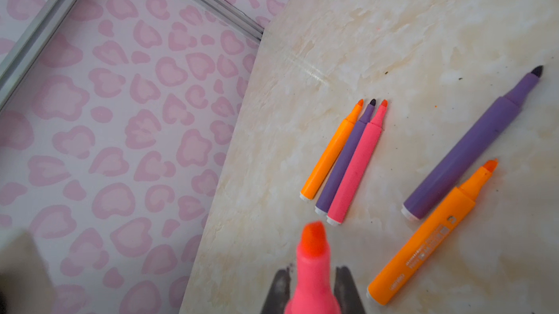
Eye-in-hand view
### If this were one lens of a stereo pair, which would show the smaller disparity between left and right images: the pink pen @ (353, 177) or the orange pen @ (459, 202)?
The pink pen

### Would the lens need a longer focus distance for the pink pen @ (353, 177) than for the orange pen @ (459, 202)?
Yes

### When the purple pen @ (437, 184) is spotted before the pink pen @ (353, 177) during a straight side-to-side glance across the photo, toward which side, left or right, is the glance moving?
Left

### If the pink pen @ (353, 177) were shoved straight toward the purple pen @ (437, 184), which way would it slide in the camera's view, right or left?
Right

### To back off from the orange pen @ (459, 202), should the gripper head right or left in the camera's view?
Left

